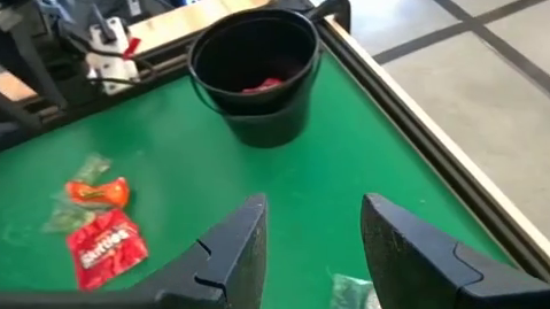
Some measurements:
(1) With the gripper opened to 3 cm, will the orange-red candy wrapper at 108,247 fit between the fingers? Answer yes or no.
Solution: No
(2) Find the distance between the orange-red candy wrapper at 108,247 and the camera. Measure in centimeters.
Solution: 41.0 cm
